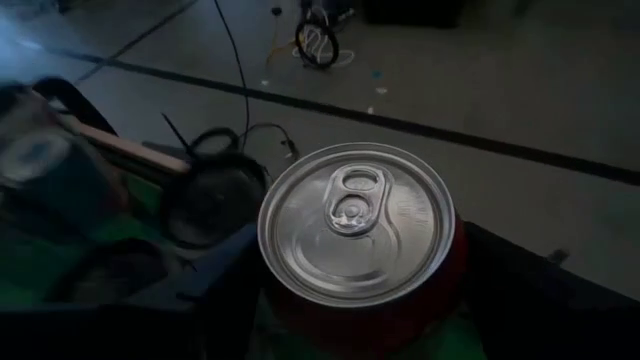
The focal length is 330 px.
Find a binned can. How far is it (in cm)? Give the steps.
Position in the image: (363, 243)
Edges: (265, 262), (463, 237)
Size in pixels = √((463 − 265)² + (262 − 237)²) = 200 px
True size ≈ 5.0 cm
Distance from the camera = focal length × true size ÷ size in pixels = 330 × 5.0 ÷ 200 = 8.2 cm
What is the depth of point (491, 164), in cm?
134.1
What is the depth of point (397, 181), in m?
0.09
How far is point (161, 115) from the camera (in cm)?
198.0
